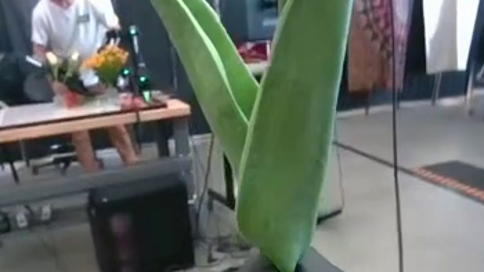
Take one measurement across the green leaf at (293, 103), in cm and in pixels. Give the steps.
True size ≈ 1.5 cm
Edge pixels: (258, 96), (333, 111)
Apparent size = sqrt((333 - 258)^2 + (111 - 96)^2) = 76 px
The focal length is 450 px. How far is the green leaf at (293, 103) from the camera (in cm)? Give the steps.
Distance = focal length * true size / apparent size = 450 * 1.5 / 76 = 8.9 cm
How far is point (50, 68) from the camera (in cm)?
253.2
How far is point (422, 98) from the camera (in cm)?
568.2
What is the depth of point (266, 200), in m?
0.093
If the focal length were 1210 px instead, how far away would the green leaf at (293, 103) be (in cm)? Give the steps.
Distance = focal length * true size / apparent size = 1210 * 1.5 / 76 = 23.9 cm
